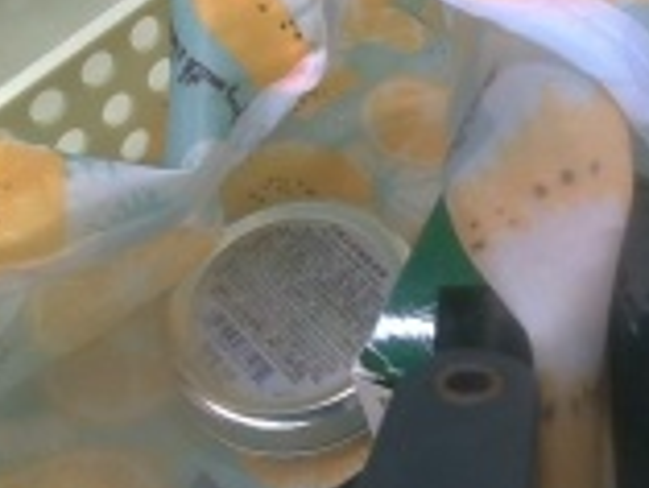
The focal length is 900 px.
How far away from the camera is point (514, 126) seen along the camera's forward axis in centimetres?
9.1

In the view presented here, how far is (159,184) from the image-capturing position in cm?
18.8

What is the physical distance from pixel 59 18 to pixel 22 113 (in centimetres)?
14.4

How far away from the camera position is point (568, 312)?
83 millimetres

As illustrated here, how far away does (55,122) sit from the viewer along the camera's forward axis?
0.226 m

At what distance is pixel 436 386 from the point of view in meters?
0.071

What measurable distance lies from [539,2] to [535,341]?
0.039 metres

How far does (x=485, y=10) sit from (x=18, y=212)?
0.385ft

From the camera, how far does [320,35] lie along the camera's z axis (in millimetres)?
186

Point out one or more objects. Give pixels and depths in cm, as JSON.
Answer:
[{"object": "orange-print cloth bag", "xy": [547, 163], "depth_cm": 8.8}, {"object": "round lidded tin", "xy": [283, 312], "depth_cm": 21.7}]

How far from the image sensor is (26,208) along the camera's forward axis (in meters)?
0.186

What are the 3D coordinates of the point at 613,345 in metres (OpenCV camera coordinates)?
(0.026, 0.009, 0.080)

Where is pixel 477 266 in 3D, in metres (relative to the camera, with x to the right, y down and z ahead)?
(0.015, 0.002, 0.088)

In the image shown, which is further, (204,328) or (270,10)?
(204,328)

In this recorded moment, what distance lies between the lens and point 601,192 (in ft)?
0.285

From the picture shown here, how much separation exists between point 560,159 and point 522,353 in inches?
0.81
